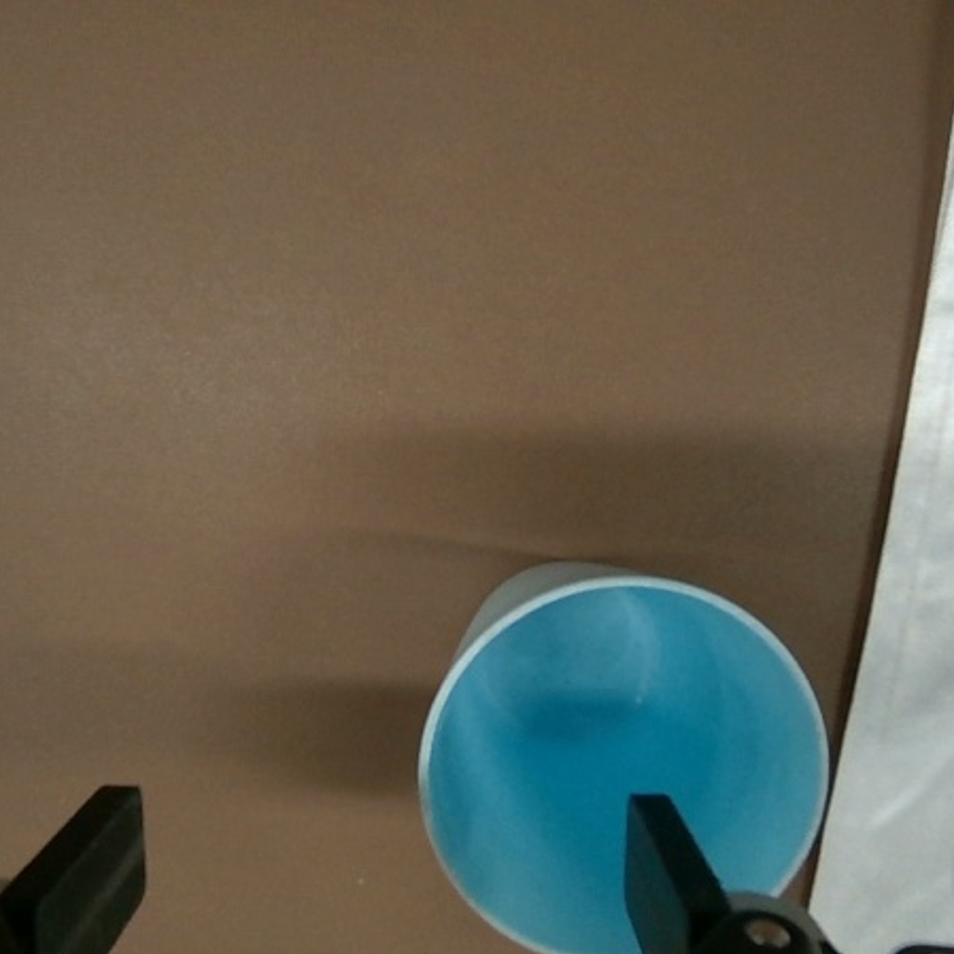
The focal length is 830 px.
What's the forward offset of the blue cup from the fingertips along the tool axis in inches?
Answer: 2.8
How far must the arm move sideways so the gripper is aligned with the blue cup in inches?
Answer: right: 2.3
